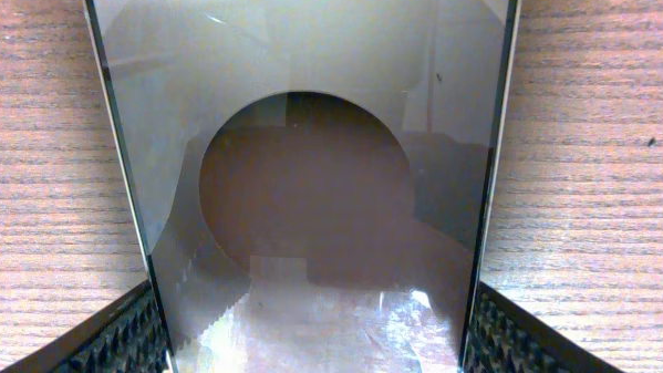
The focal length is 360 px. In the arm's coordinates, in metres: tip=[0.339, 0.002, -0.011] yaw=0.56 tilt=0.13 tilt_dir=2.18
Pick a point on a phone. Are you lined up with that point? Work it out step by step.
Phone: pixel (307, 86)
Spot straight below the gripper: (320, 301)
Error right in the picture: about -0.003 m
Error up in the picture: about 0.056 m
Picture right, in the arm's axes = (cos(yaw), sin(yaw)) = (cos(0.56), sin(0.56)) = (0.847, 0.531)
Picture up, in the arm's axes = (-sin(yaw), cos(yaw)) = (-0.531, 0.847)
Move = error right * picture right + error up * picture up = -0.003 * (0.847, 0.531) + 0.056 * (-0.531, 0.847) = (-0.032, 0.046) m
Goal = tip + move = (0.339, 0.002) + (-0.032, 0.046) = (0.307, 0.048) m
Distance to move = sqrt((-0.032)^2 + 0.046^2) = 0.056 m
Lined up (within 0.02 m)? 0.056 >= 0.02, so no
